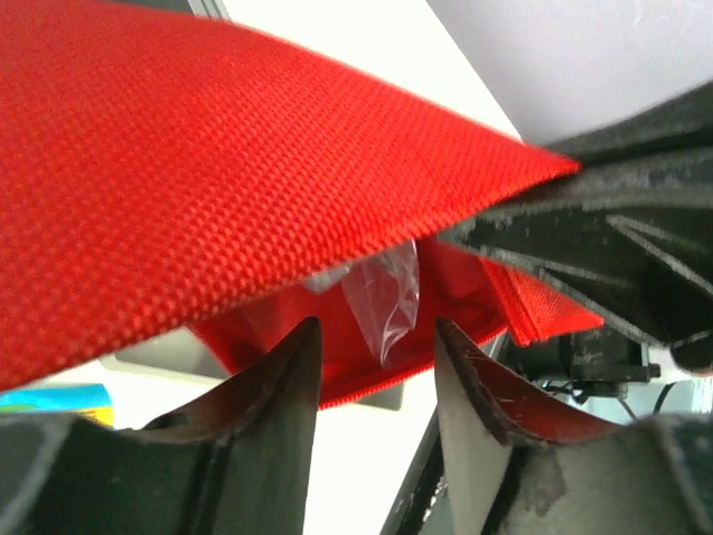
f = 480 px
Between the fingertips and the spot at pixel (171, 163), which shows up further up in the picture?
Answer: the spot at pixel (171, 163)
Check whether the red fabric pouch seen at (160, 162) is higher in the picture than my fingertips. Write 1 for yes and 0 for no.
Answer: 1
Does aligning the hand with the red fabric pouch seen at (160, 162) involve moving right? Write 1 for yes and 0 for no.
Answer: 0
